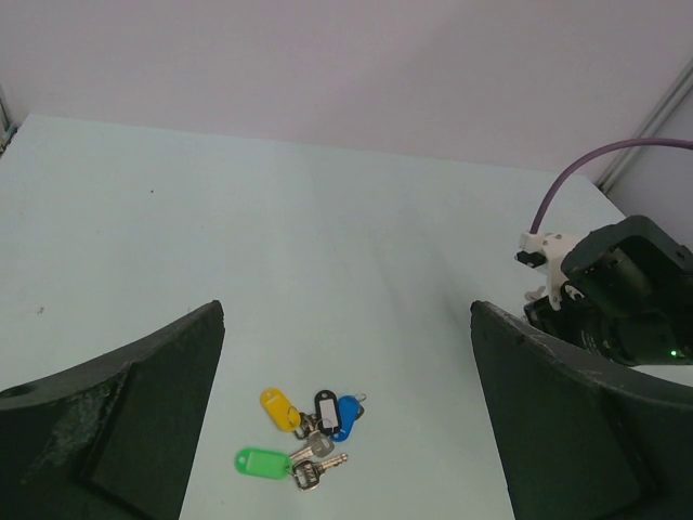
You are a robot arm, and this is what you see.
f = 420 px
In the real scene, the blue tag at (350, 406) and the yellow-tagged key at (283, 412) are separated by 2.7 inches, point to point.
